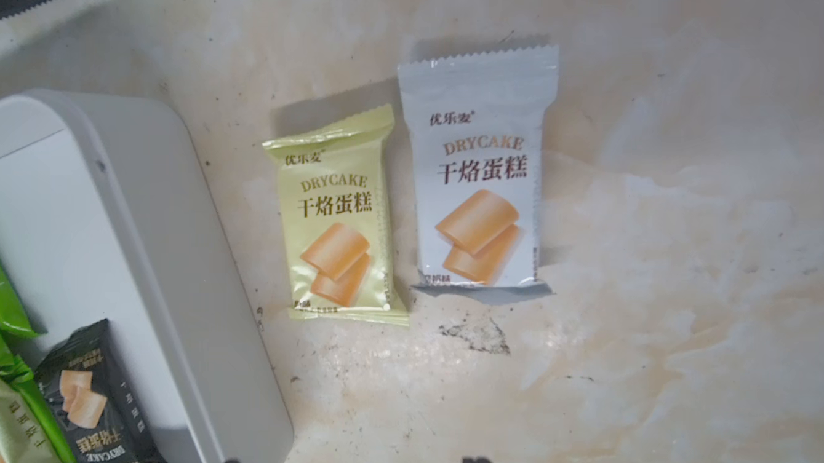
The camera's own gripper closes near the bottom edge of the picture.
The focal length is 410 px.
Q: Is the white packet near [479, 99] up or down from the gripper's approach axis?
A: up
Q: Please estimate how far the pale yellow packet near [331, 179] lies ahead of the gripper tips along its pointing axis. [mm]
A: 91
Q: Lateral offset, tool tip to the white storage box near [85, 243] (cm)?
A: left: 13.9
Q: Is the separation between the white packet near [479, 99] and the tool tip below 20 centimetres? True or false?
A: True.
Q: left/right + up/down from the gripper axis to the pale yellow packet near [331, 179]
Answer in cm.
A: left: 1.2, then up: 2.9
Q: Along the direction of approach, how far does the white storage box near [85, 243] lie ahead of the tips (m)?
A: 0.119
